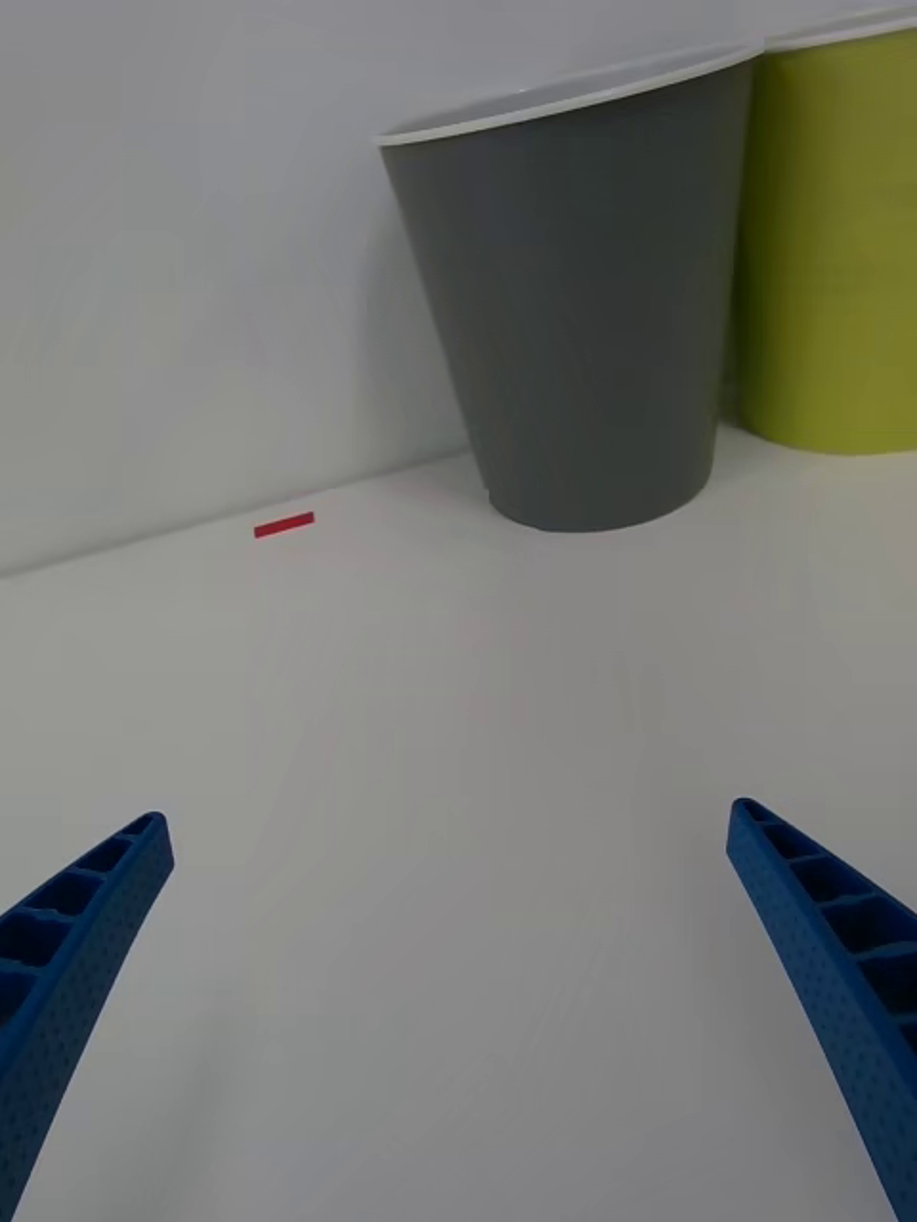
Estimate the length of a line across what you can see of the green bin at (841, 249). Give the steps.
True size ≈ 22.9 cm
Opposite edges: (820, 35), (820, 451)
Size in the image = 451 - 35 = 416 px
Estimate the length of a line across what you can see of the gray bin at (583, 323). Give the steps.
True size ≈ 28.2 cm
Opposite edges: (562, 79), (683, 505)
Size in the image = √((683 - 562)² + (505 - 79)²) = 443 px
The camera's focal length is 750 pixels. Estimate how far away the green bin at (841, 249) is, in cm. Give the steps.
Depth = focal length × true size / size in the image = 750 × 22.9 / 416 = 41.3 cm
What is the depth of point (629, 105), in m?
0.319
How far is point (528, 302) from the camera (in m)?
0.385
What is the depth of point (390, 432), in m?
0.580
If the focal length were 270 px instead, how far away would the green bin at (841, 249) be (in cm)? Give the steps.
Depth = focal length × true size / size in the image = 270 × 22.9 / 416 = 14.9 cm
